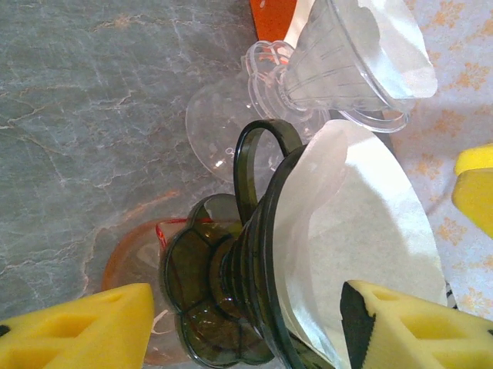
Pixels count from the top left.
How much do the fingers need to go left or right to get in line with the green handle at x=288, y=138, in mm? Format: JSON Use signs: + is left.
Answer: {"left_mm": -17}
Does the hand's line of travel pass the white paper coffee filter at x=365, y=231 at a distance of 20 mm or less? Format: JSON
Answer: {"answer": false}
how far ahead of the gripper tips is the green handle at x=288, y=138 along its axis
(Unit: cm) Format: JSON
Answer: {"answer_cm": 5.7}
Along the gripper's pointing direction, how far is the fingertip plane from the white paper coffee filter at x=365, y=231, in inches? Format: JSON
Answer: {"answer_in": 1.7}
